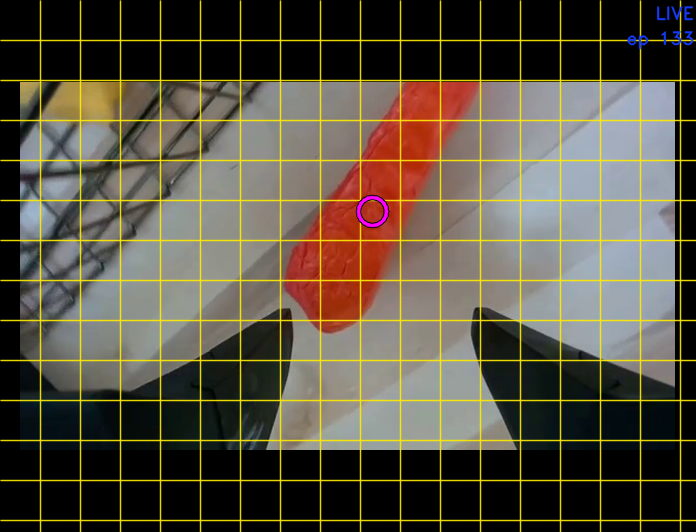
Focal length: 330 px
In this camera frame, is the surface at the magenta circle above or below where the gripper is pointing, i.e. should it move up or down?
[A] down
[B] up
B
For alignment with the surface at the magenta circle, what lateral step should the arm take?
Left by 0.4 centimetres.
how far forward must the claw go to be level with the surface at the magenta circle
1.7 centimetres.
